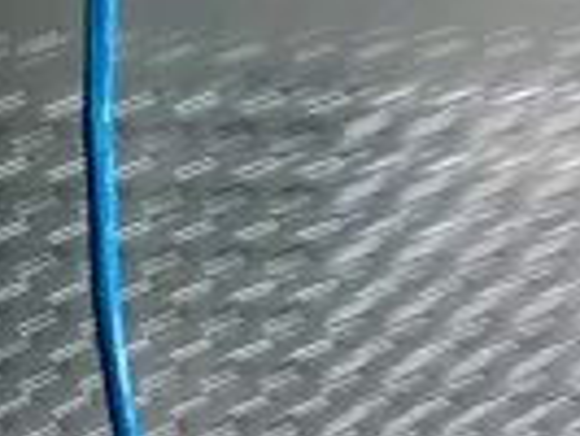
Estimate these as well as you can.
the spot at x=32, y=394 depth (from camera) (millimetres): 430
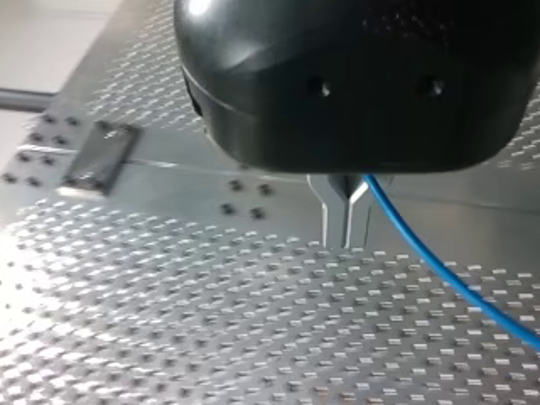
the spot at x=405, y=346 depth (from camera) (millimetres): 392
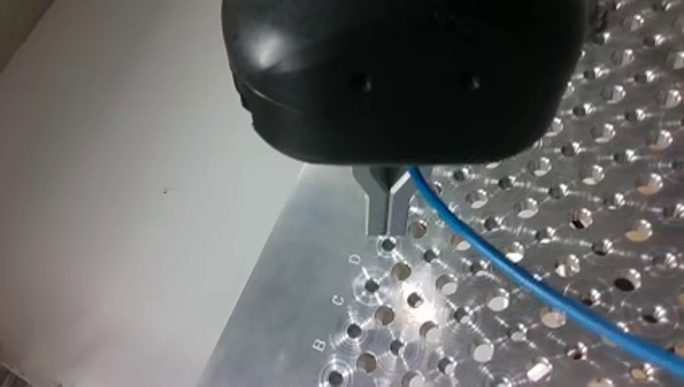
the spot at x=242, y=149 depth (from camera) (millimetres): 1215
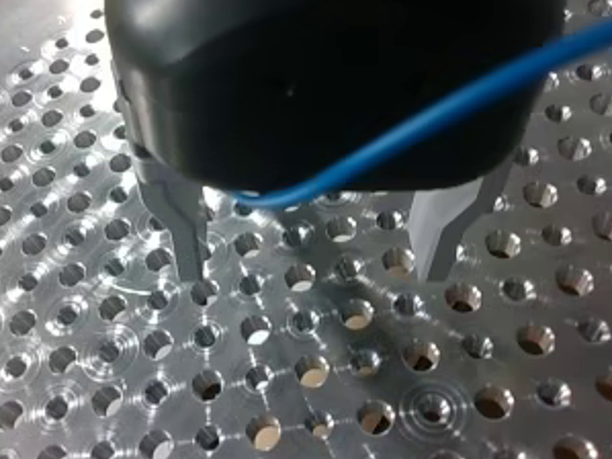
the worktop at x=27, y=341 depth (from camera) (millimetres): 179
